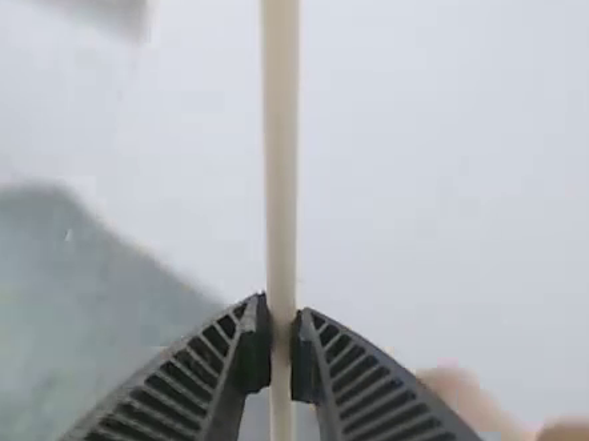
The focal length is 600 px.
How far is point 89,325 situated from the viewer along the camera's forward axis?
484 mm

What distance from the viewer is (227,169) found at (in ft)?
1.996

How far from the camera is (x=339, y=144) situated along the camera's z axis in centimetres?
53.8

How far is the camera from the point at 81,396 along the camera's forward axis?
419 mm

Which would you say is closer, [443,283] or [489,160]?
[489,160]

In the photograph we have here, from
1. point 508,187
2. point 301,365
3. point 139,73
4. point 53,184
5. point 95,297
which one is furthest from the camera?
point 53,184

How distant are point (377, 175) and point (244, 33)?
18.2 cm

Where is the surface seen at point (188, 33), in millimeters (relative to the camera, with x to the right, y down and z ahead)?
(-104, -183, 589)

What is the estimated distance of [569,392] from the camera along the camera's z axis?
47.5cm

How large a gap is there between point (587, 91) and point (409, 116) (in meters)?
0.136

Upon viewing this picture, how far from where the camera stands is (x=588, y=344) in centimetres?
45.8

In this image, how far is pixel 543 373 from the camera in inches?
19.08

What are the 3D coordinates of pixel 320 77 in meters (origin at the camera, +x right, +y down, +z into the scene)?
(0.023, -0.127, 0.528)

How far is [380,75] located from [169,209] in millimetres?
286

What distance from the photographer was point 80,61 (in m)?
0.679

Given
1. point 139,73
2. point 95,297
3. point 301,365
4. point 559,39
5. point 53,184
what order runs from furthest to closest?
point 53,184, point 139,73, point 95,297, point 559,39, point 301,365

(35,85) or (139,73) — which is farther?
(35,85)

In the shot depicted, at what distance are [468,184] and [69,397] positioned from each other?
13.09 inches

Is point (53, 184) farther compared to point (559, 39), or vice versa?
point (53, 184)

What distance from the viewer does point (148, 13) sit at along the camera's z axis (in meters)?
0.610

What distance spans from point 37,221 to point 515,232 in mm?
436

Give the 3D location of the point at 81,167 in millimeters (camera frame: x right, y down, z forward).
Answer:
(-248, -63, 716)

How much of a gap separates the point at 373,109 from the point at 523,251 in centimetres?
16.9
